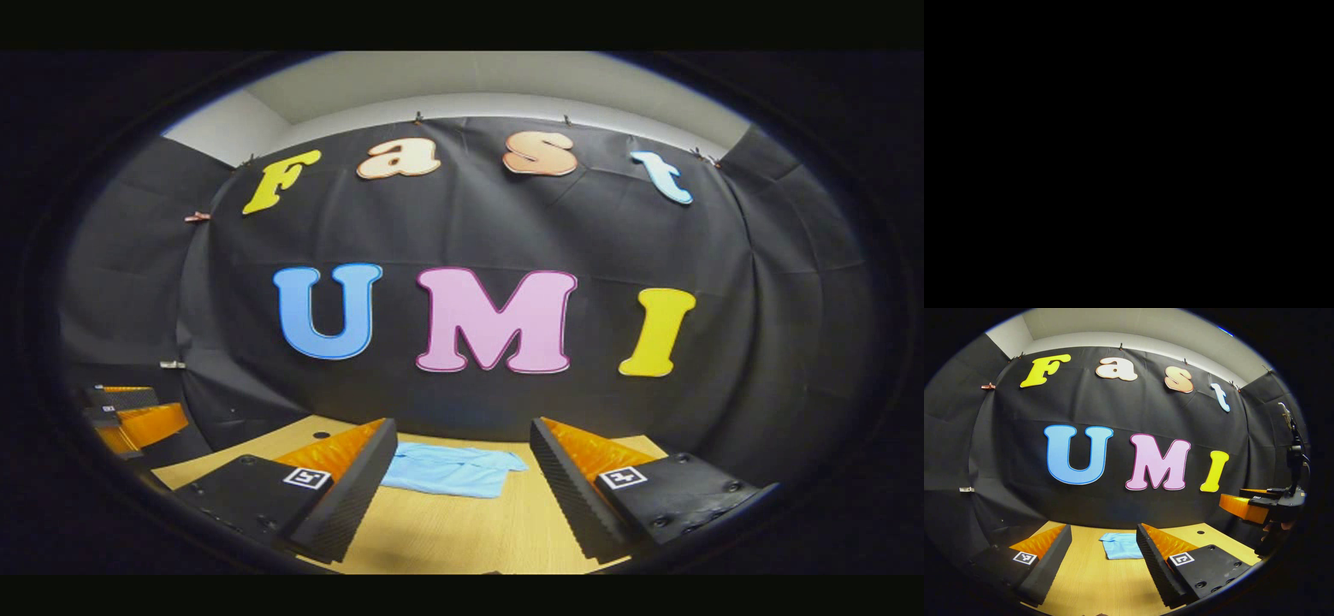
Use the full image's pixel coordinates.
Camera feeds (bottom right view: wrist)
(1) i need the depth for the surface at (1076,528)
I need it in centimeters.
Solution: The camera is 66.2 cm from the surface at (1076,528).
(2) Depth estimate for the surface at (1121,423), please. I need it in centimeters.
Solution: About 64.0 cm from the camera.
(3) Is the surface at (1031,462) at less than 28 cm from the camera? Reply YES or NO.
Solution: NO
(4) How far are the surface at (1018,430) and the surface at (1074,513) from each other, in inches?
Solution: Somewhere around 23.2 in.
